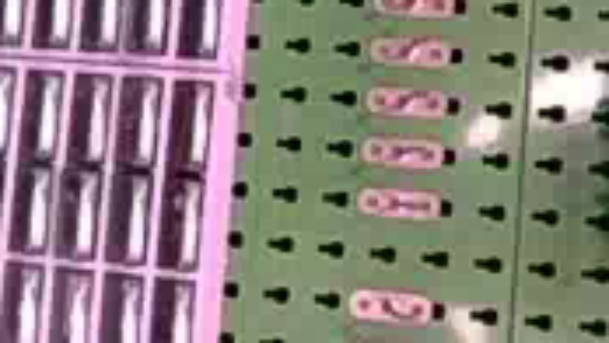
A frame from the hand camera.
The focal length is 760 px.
Looking at this photo, what's the depth of the point at (544, 253) in centimetres?
Approximately 75.5 cm.
Let me know the depth of the point at (197, 222). Report lengths in centimetres.
Approximately 59.8 cm.
What depth would a depth sensor at the camera report for the point at (239, 229) in centimetres?
Approximately 75.4 cm.
Between the point at (61, 250) and the point at (593, 306), which is nearer the lens?
The point at (61, 250).
In this picture, how far from the camera is the point at (582, 40) in centimetres?
Approximately 76.3 cm.
How far is the point at (579, 306) from where the picture was taken in centimetres?
Approximately 75.3 cm.
